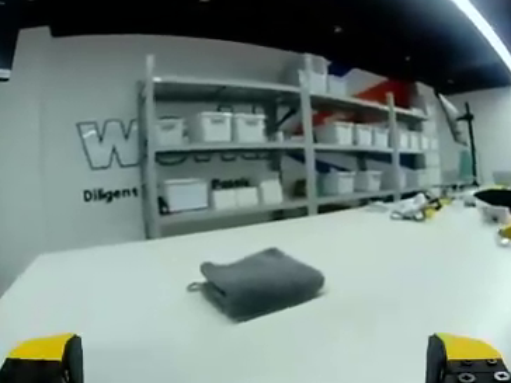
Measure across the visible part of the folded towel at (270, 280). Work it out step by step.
Real size ~ 21.8 cm
Edges: (205, 296), (317, 270)
Size in pixels = sqrt((317 - 205)**2 + (296 - 270)**2) = 115 px
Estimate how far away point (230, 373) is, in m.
0.308
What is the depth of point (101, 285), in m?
0.610
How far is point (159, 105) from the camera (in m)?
2.666
